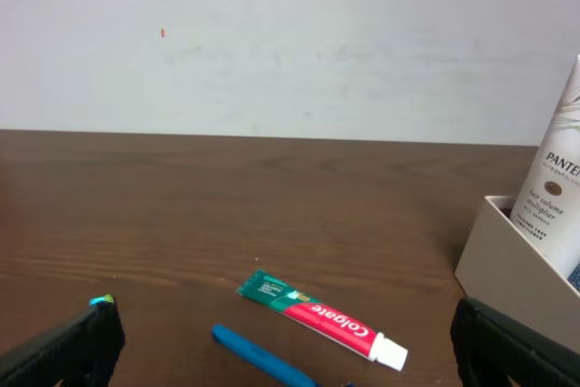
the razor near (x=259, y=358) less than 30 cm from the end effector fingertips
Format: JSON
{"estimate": true}
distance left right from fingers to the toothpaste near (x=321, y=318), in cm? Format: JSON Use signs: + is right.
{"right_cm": 3}
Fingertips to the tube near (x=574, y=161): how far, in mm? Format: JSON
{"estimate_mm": 236}
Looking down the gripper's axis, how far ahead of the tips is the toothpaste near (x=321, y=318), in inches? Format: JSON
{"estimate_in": 5}
